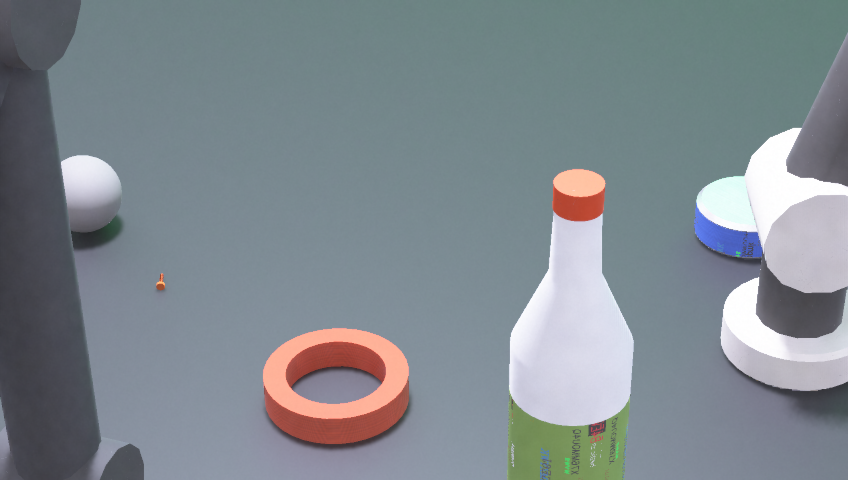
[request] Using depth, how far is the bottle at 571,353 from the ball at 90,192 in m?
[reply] 0.58 metres.
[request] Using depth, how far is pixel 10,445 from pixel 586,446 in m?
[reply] 0.35 metres.
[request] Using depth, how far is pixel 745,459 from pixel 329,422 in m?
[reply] 0.30 metres.
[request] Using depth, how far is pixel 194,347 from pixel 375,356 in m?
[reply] 0.15 metres.
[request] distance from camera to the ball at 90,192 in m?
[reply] 1.48 metres.
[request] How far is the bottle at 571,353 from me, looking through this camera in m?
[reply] 1.04 metres.
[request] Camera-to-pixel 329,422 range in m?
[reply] 1.27 metres.
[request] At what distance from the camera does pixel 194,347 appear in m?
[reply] 1.38 metres.
